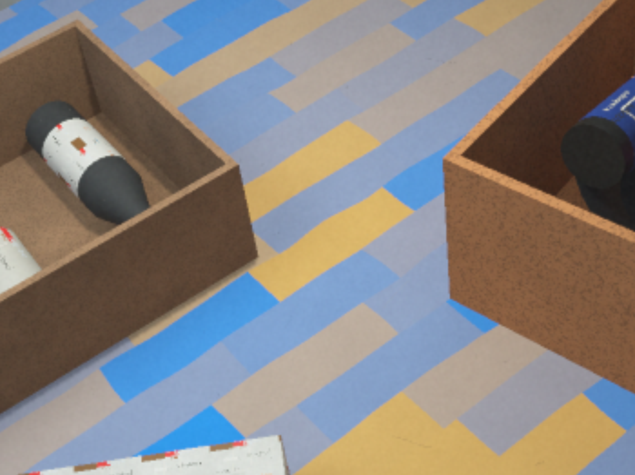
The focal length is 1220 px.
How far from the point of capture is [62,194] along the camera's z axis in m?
1.239

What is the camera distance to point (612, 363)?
0.996m

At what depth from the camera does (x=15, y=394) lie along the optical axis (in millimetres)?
1055

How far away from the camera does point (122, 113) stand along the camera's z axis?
1.258 m

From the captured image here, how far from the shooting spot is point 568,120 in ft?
3.649
